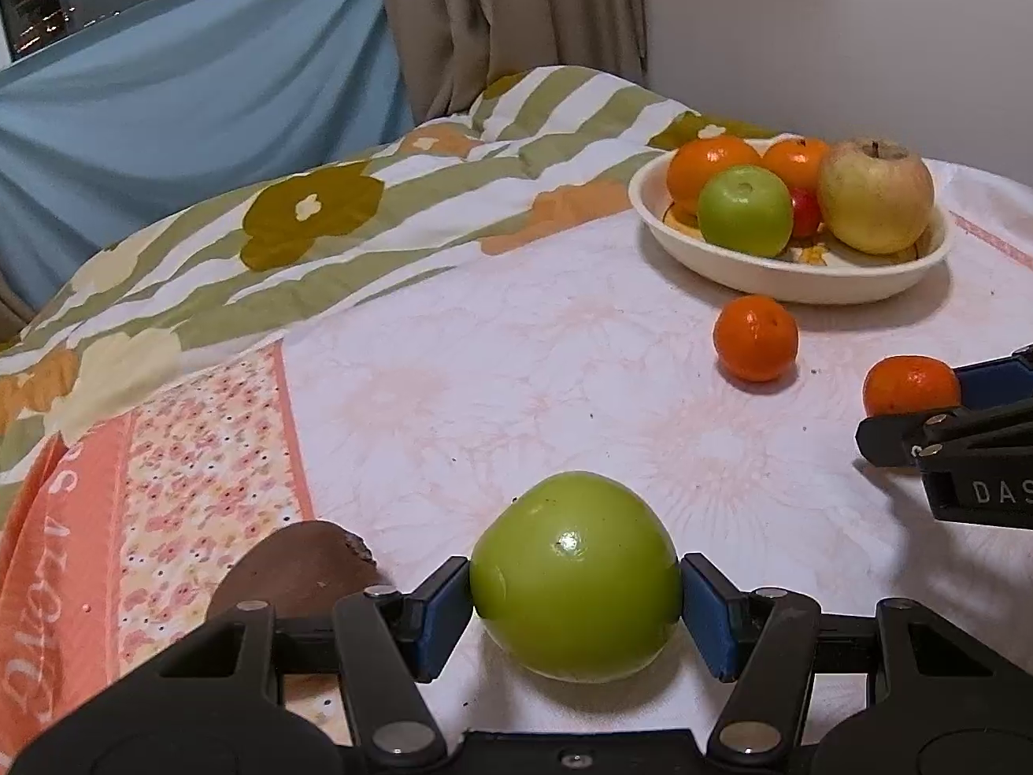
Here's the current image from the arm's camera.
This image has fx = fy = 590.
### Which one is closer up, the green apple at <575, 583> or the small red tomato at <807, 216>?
green apple

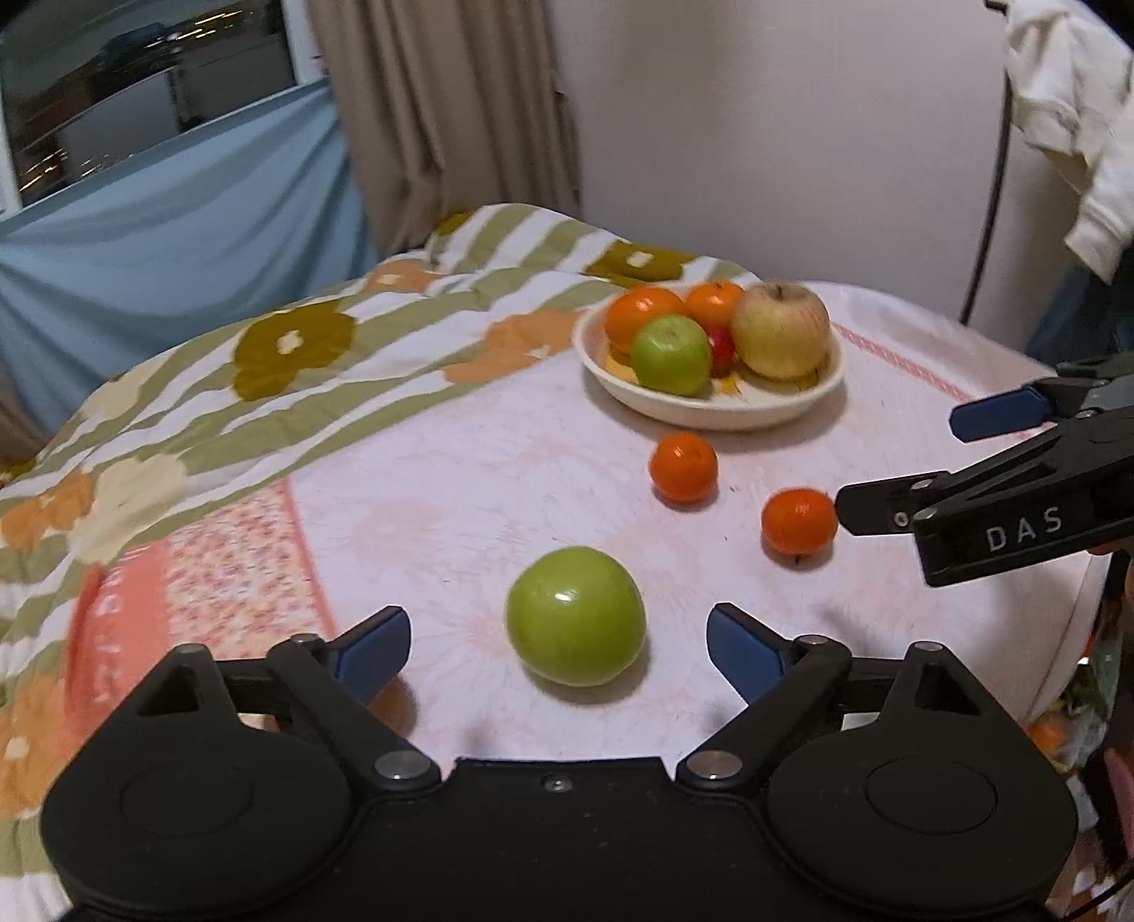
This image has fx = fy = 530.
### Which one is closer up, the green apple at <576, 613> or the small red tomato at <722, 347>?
green apple

